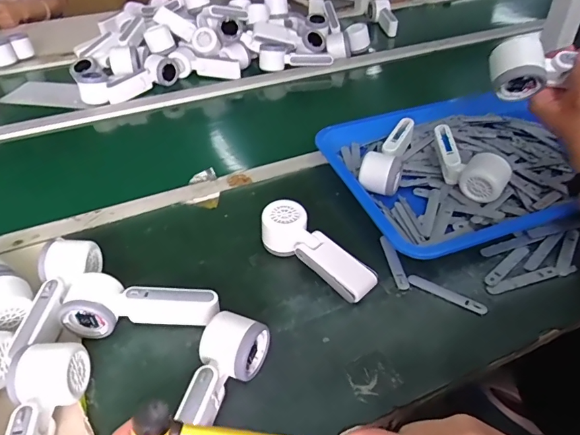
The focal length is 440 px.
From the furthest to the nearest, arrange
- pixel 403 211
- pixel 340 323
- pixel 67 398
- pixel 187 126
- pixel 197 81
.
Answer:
pixel 187 126 → pixel 197 81 → pixel 403 211 → pixel 340 323 → pixel 67 398

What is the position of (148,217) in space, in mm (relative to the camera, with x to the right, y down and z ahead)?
(-207, 1, 648)

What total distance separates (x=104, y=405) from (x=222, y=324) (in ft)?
0.47

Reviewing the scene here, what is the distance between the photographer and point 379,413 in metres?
0.42

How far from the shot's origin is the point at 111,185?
1.01m

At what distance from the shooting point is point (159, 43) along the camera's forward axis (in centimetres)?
101.8

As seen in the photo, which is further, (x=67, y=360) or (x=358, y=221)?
(x=358, y=221)

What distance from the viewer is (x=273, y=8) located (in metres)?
1.16

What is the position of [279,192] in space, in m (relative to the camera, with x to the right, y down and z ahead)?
(-0.015, -0.038, 0.677)

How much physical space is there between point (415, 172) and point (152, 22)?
728 mm

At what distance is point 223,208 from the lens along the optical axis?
66.1 cm

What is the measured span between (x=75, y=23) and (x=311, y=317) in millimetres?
1401

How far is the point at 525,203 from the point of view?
0.62m

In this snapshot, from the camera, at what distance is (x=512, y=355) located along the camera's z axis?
46.4cm

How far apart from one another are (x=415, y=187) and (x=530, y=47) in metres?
0.24

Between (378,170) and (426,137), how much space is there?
0.526ft

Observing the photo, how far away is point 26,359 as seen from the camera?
0.41 metres

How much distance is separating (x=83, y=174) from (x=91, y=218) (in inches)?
15.31

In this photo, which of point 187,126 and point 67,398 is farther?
point 187,126

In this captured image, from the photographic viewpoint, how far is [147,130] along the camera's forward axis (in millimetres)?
1081

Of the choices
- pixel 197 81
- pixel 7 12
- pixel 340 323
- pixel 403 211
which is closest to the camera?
pixel 340 323

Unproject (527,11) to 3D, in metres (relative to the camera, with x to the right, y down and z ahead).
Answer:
(0.905, -0.781, 1.700)

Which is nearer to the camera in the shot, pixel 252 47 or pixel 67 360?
pixel 67 360
